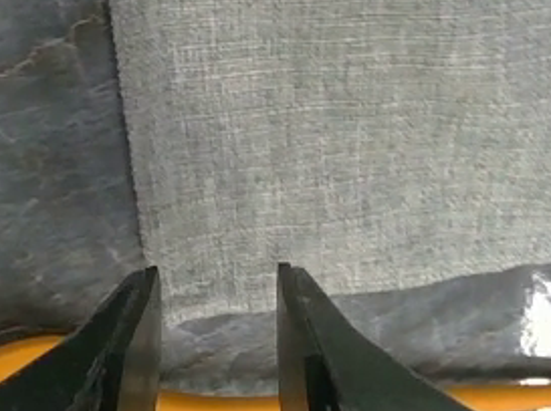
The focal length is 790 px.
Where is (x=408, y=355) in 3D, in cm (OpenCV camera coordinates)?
(3.2, 3.7, 19.6)

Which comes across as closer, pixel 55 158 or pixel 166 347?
pixel 55 158

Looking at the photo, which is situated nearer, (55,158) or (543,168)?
(55,158)

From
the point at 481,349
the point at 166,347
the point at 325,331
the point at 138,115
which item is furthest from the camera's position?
the point at 481,349

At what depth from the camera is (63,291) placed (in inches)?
6.43

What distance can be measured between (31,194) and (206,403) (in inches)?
2.48

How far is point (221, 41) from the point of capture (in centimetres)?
14.5

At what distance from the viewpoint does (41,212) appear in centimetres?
15.3

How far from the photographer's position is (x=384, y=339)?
0.192 m

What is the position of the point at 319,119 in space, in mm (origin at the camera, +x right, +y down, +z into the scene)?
(9, -17, 158)

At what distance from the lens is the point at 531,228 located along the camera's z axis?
18.5cm

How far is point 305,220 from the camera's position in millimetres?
169

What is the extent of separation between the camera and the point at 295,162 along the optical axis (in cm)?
16.1

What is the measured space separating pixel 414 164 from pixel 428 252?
2.4 centimetres

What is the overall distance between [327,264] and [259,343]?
2.5 cm

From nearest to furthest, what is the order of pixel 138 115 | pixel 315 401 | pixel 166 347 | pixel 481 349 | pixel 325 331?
pixel 315 401
pixel 325 331
pixel 138 115
pixel 166 347
pixel 481 349

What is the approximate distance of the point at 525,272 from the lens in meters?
0.192

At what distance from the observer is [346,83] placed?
0.510 feet

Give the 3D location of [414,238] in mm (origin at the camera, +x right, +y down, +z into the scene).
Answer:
(31, 7, 179)

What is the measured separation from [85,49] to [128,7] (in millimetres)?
11

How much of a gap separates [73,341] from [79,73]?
56mm

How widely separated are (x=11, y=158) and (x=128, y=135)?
0.88 inches

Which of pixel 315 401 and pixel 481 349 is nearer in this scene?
pixel 315 401
